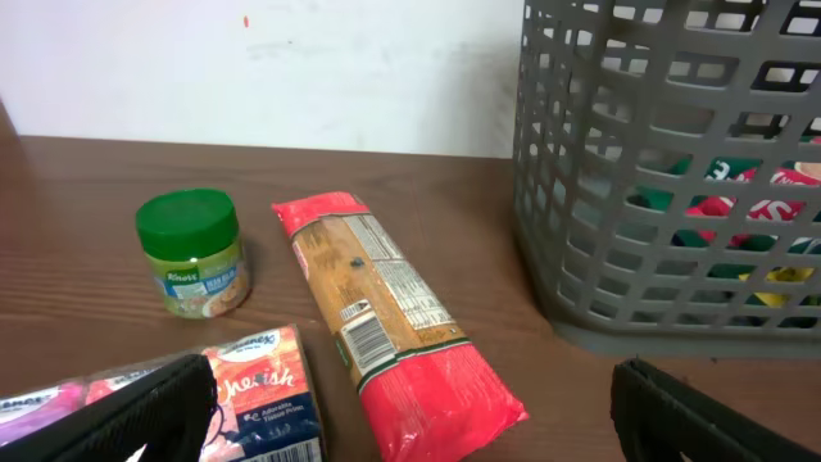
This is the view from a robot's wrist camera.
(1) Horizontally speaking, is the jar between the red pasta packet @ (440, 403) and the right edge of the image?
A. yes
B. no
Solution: B. no
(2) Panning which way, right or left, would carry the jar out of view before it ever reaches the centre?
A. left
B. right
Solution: B. right
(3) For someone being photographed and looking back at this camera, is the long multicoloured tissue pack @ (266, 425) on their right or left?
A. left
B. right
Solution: B. right
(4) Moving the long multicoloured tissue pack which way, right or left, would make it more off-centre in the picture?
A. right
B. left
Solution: B. left
